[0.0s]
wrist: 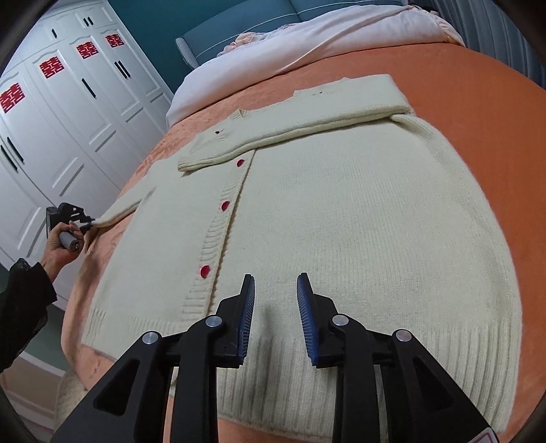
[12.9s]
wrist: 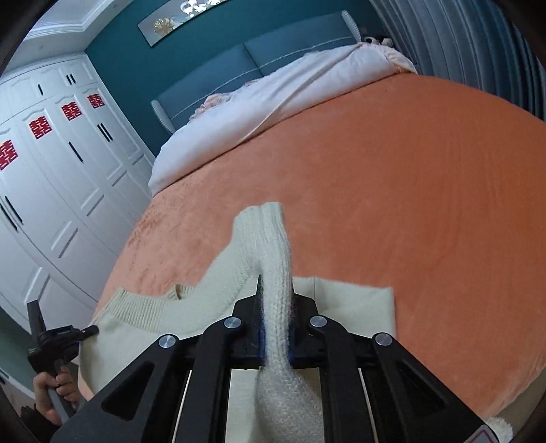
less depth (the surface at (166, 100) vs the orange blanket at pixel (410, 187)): orange blanket at pixel (410, 187)
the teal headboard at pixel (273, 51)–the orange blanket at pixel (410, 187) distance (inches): 68.4
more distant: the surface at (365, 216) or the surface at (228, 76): surface at (228, 76)
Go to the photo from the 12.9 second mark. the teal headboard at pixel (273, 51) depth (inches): 50.7
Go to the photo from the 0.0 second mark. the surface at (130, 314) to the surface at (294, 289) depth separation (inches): 2.2
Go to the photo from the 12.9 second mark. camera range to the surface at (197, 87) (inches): 56.2
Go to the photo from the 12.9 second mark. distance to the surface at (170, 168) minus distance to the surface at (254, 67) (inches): -14.9
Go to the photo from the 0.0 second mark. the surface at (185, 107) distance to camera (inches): 33.1
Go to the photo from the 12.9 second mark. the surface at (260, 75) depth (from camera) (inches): 55.3
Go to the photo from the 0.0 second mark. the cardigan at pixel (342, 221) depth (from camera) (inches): 6.7
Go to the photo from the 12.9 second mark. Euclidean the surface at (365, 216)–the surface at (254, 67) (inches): 68.2
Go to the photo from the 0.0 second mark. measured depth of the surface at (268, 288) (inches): 6.3
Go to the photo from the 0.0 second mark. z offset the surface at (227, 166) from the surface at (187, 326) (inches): 6.1
